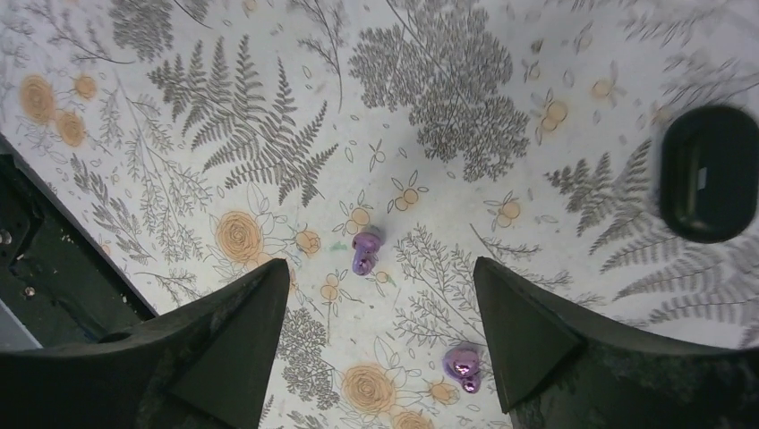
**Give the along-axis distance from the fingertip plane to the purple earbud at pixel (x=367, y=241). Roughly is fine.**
6 centimetres ahead.

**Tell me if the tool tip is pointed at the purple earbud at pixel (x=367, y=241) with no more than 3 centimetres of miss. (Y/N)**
N

